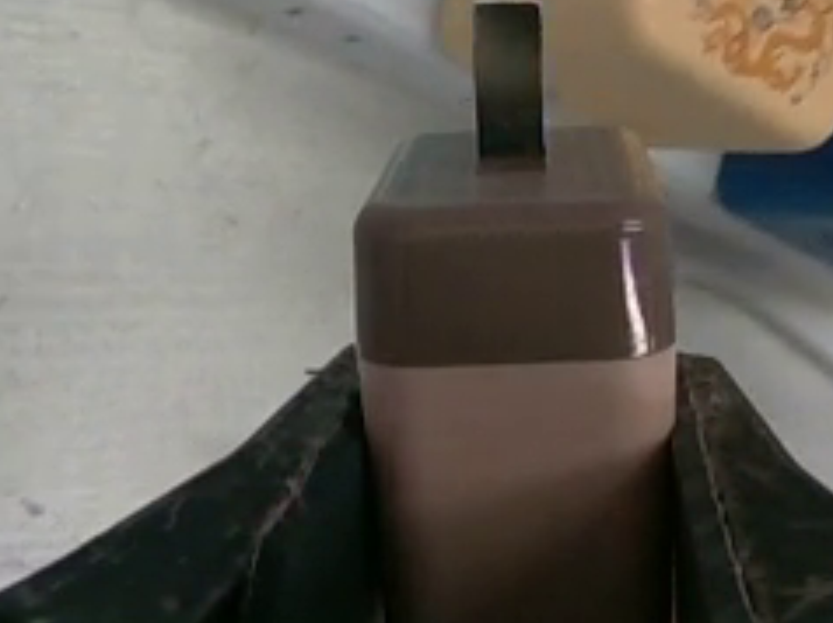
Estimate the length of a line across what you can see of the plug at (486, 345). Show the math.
Real size ≈ 2.6 cm
Endpoints: (357, 350), (668, 338)
Apparent size = √((668 − 357)² + (350 − 338)²) = 311 px
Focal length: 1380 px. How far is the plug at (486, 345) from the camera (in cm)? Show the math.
Depth = focal length × real size ÷ apparent size = 1380 × 2.6 ÷ 311 = 11.5 cm
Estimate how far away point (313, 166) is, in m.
0.280
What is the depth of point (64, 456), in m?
0.249
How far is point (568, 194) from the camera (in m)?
0.116
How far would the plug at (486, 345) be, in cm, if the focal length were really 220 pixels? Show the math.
Depth = focal length × real size ÷ apparent size = 220 × 2.6 ÷ 311 = 1.8 cm
